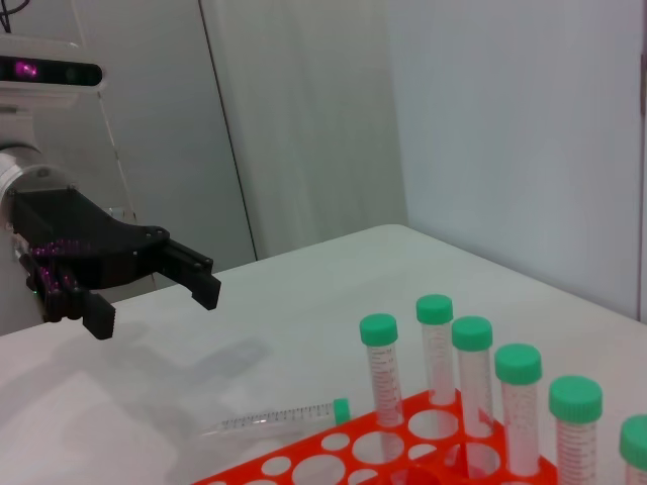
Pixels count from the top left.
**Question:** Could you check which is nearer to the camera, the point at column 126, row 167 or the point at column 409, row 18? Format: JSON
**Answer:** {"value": "point at column 409, row 18"}

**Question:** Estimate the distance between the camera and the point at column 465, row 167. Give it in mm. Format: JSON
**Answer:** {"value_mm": 729}

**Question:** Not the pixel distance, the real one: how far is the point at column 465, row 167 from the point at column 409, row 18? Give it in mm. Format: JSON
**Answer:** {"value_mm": 193}

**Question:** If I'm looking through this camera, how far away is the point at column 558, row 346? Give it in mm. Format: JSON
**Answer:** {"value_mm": 544}

